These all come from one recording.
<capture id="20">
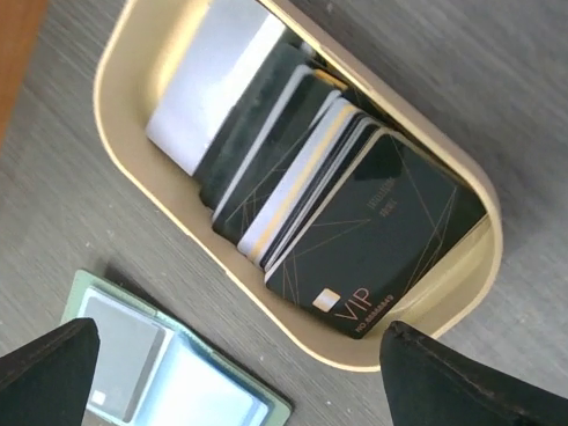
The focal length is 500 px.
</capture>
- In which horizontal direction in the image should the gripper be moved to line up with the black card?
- right
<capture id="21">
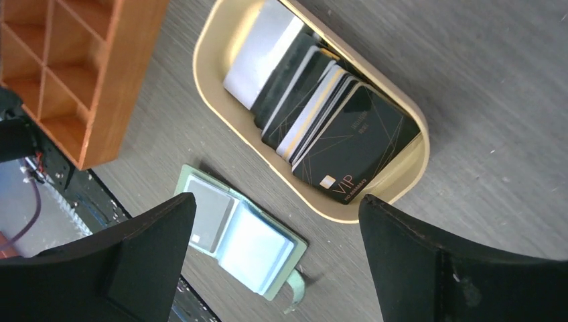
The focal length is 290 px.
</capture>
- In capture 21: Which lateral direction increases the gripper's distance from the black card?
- left
